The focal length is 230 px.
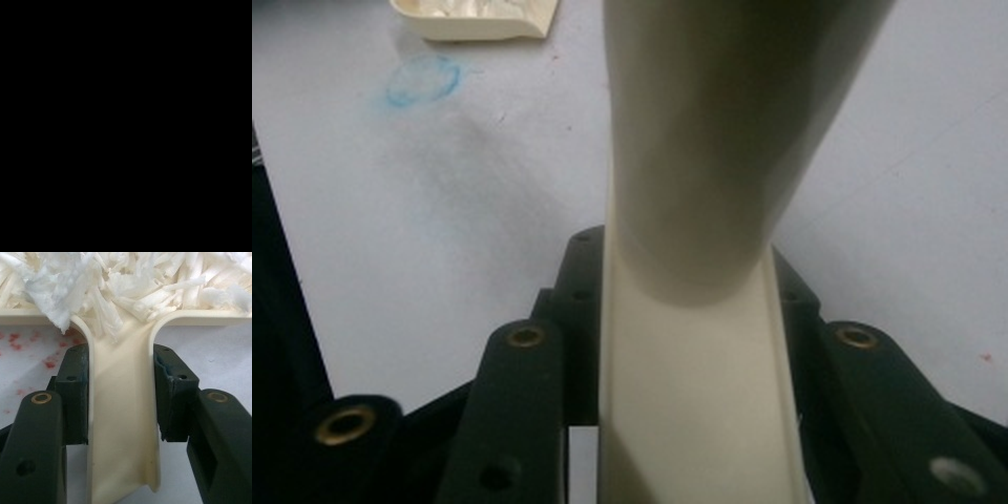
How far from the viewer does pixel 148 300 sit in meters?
0.090

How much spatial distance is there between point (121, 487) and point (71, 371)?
0.164ft

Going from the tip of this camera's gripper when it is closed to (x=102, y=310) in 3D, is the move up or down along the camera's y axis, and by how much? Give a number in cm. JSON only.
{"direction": "up", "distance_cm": 2.1}

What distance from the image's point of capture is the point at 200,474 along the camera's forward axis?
0.218ft

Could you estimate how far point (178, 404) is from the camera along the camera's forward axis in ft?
0.236

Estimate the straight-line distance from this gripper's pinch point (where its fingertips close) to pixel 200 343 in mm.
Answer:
47

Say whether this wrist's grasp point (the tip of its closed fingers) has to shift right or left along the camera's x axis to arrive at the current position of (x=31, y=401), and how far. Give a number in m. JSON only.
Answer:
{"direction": "left", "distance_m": 0.021}

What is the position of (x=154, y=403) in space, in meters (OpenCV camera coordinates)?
(0.010, 0.009, 0.084)

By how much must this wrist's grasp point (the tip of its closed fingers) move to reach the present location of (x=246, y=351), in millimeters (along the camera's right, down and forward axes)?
(68, -10, 18)

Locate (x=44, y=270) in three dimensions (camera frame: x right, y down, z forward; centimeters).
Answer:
(-2.8, -3.7, 7.6)

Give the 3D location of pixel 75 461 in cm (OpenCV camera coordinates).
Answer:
(-2.4, 3.9, 10.5)

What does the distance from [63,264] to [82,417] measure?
0.052 meters

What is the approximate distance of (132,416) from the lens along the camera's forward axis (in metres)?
0.089

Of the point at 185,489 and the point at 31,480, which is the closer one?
the point at 31,480

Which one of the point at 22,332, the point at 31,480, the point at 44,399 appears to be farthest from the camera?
the point at 22,332

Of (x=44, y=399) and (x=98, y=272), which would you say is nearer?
(x=44, y=399)

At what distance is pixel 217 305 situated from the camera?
9.4cm

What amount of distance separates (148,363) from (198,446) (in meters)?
0.034

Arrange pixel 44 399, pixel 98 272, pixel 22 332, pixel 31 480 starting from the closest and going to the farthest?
pixel 31 480, pixel 44 399, pixel 98 272, pixel 22 332

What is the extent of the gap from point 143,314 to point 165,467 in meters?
0.073

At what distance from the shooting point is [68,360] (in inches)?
3.09

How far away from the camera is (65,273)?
0.076 metres

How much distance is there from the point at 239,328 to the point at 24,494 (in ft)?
0.412

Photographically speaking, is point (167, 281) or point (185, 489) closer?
point (167, 281)

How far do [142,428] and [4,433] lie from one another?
0.049 m

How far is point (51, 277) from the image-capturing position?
76 mm

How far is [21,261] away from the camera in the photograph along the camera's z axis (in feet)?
0.282
